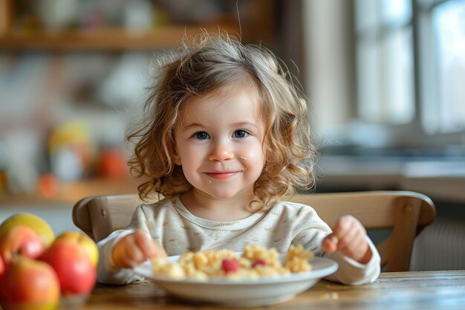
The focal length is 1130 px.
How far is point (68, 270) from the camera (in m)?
0.98
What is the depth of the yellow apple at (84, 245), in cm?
100.2
